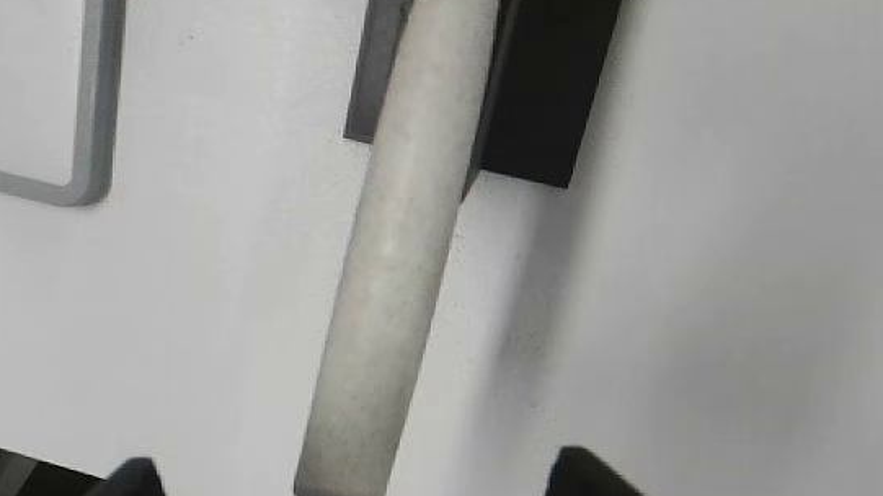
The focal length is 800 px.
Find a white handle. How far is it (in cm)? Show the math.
Pixel: (434, 95)
Opposite edges: (353, 234), (445, 256)
Span in pixels = sqrt((445 - 353)**2 + (256 - 234)**2) = 95 px
Actual span ~ 1.7 cm
Distance from the camera = focal length * actual span / span in pixels = 800 * 1.7 / 95 = 14.3 cm
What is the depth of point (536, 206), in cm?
27.6
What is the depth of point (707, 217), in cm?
26.7
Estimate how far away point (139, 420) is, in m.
0.330
